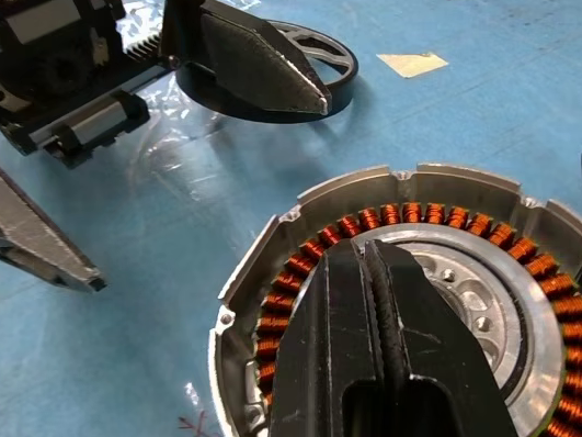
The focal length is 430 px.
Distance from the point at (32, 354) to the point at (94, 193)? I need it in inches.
2.9 inches
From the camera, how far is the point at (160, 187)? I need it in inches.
7.5 inches
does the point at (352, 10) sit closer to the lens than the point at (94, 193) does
No
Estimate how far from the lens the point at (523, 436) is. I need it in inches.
3.3 inches
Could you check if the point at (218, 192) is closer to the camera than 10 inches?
Yes
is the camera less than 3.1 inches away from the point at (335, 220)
No
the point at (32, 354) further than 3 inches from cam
Yes
